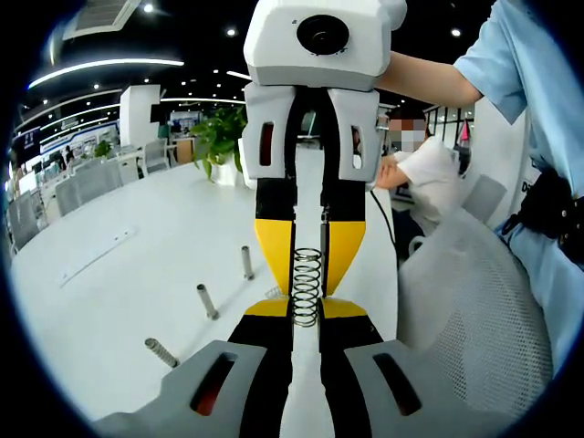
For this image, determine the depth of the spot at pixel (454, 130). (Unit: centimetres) 335.3 cm
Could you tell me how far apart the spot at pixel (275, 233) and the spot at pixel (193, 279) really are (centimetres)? 25.1 cm
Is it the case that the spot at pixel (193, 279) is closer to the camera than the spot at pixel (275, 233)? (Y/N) N
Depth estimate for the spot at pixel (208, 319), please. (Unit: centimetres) 20.7 cm
